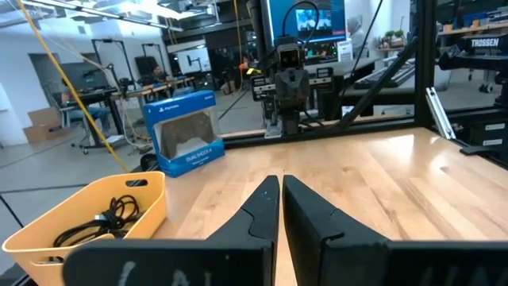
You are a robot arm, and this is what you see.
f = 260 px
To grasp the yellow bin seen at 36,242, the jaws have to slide left.
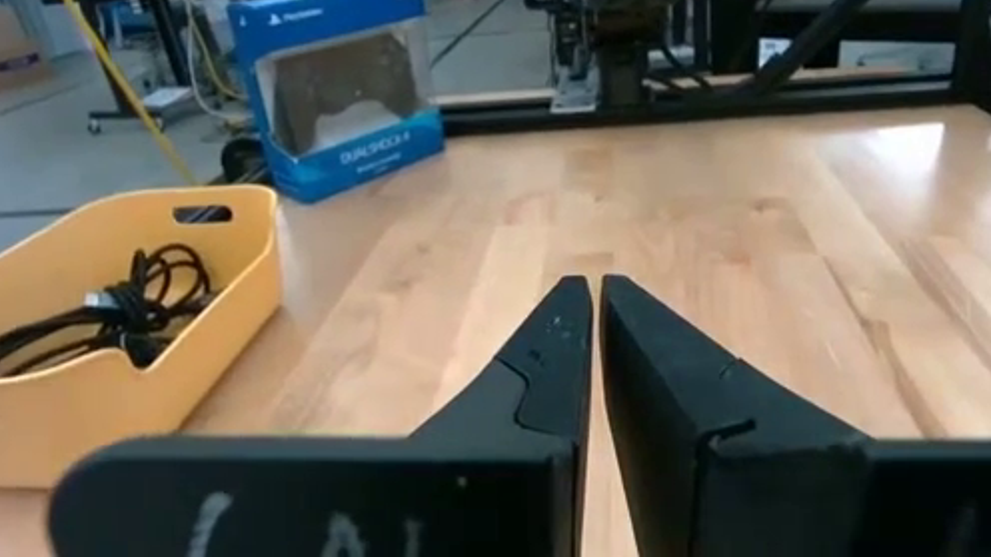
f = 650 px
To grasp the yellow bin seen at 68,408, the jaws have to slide left.
